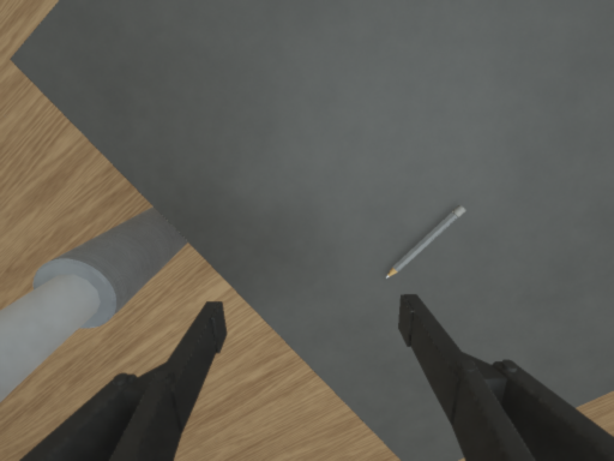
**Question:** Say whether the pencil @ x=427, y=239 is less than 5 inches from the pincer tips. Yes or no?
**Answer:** No

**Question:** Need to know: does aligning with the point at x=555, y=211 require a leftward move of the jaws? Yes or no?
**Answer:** No

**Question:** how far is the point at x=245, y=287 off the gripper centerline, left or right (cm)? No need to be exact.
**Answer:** Left by 7 centimeters

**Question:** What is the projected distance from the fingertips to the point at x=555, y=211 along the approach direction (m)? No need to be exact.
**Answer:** Approximately 0.16 meters

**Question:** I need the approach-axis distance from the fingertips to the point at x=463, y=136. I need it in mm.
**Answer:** Approximately 157 millimeters

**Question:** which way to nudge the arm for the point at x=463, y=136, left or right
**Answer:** Right

